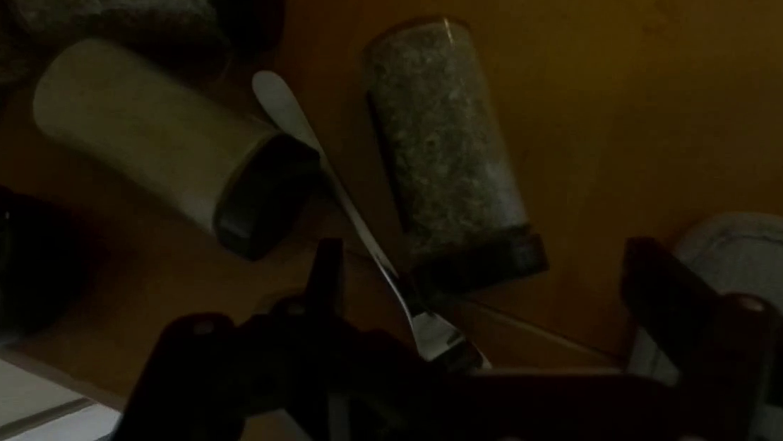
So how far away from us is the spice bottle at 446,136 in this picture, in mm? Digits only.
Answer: 165
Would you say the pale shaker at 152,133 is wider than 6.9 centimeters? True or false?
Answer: false
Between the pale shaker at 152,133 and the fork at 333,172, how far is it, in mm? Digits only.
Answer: 64
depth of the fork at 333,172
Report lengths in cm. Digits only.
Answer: 20
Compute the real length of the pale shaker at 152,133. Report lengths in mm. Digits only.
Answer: 93
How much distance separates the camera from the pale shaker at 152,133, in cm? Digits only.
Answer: 17
